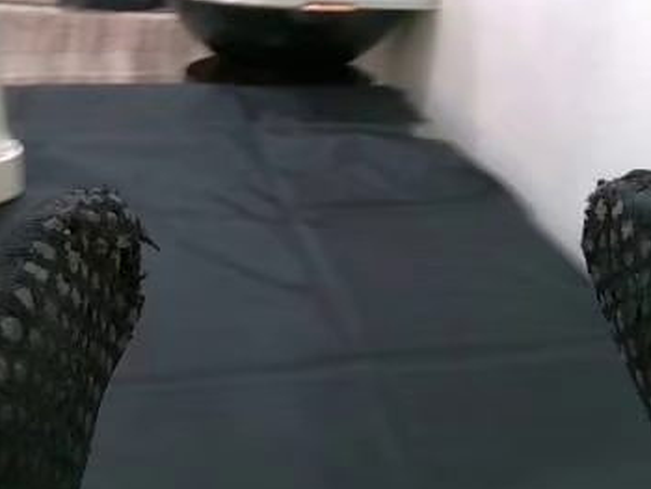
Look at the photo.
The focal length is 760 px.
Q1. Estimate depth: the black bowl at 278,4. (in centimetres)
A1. Estimated at 89.7 centimetres.

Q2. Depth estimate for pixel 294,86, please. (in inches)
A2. Pixel 294,86 sits about 35.1 inches away.

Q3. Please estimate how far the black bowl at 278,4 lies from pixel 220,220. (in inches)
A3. Approximately 16.5 inches.

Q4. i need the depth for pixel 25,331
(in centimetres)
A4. About 7.0 centimetres.

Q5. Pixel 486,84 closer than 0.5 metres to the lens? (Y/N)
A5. N

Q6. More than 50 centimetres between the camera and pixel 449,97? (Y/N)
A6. Y

